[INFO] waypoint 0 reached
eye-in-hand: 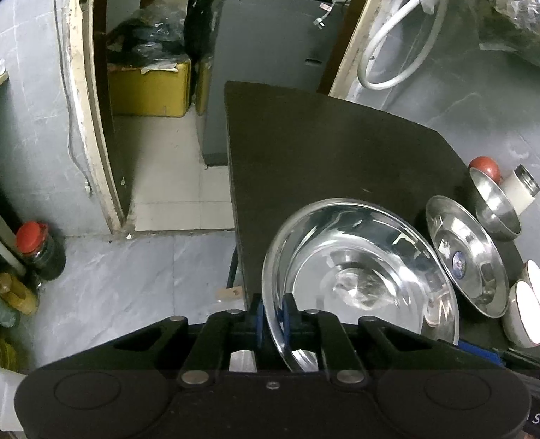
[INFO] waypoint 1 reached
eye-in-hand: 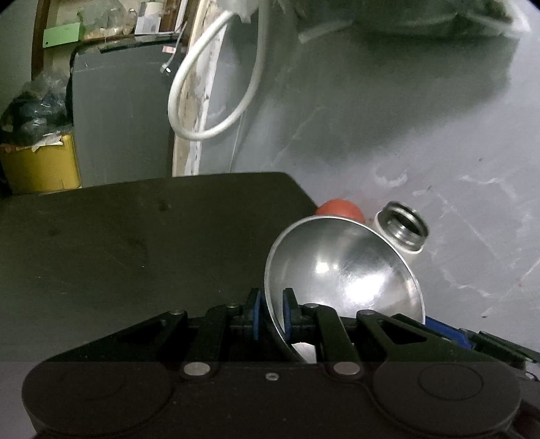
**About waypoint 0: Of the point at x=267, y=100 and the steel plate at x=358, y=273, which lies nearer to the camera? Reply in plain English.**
Closer: the steel plate at x=358, y=273

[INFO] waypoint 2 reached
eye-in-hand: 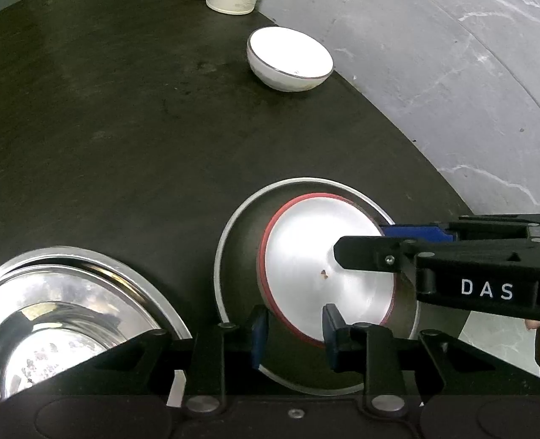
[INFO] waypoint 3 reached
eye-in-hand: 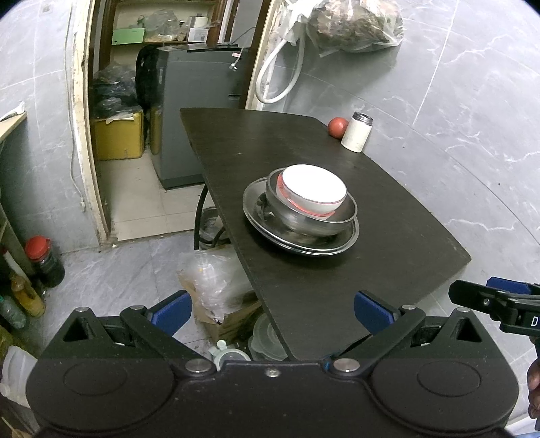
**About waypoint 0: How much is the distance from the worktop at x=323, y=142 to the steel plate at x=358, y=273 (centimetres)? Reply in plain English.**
Roughly 18.7 cm in a straight line.

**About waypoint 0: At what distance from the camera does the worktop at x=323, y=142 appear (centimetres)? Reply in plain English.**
Approximately 32.2 cm.

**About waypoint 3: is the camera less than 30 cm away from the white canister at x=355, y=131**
No

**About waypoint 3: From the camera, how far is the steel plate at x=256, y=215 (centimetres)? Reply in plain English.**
Approximately 31.0 cm.

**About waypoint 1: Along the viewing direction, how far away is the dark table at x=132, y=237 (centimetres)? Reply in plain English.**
Roughly 26.2 cm.

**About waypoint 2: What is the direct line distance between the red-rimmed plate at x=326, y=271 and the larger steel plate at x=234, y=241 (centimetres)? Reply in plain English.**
About 5.2 cm apart.

